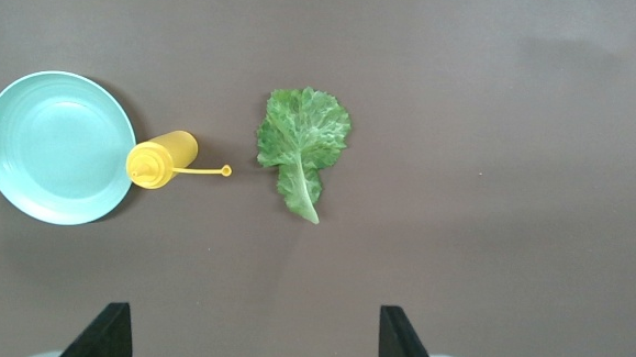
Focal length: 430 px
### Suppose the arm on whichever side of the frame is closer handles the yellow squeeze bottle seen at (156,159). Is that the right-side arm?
no

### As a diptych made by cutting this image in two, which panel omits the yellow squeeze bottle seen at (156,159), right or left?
right

